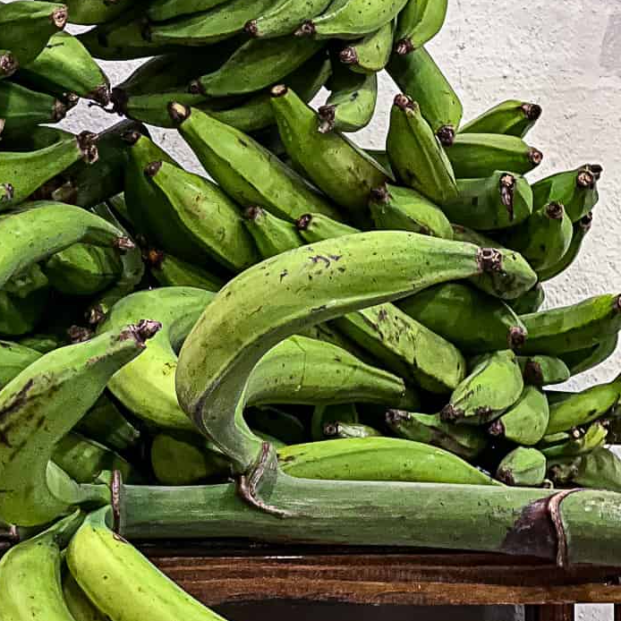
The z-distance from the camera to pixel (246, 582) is 208 cm.
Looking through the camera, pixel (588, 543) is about 195 cm away.
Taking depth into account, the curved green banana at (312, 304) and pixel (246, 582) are 34 cm apart.
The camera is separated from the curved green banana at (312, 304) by 183 cm.
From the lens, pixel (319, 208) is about 230 cm away.
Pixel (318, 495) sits 203 cm from the camera.
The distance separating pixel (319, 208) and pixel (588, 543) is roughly 46 cm.
